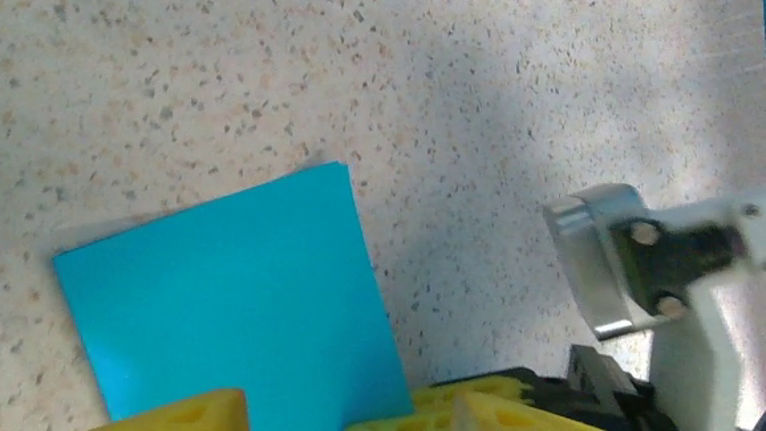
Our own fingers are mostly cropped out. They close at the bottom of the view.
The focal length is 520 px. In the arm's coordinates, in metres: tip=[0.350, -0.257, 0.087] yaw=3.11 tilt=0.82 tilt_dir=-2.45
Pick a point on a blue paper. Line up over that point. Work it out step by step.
Blue paper: at (244, 289)
Going straight down, the gripper lands at: (191, 350)
Error right in the image ≈ 0.017 m
Error up in the image ≈ 0.018 m
Image right, in the arm's axes = (cos(yaw), sin(yaw)) = (cos(3.11), sin(3.11)) = (-1.000, 0.032)
Image up, in the arm's axes = (-sin(yaw), cos(yaw)) = (-0.032, -1.000)
Move = error right × image right + error up × image up = 0.017 × (-1.000, 0.032) + 0.018 × (-0.032, -1.000) = (-0.018, -0.017) m
Goal = tip + move = (0.350, -0.257) + (-0.018, -0.017) = (0.332, -0.274) m
Distance to move = √((-0.018)² + (-0.017)²) = 0.025 m
Lined up to begin with (within 0.02 m)? 0.025 ≥ 0.02, so no
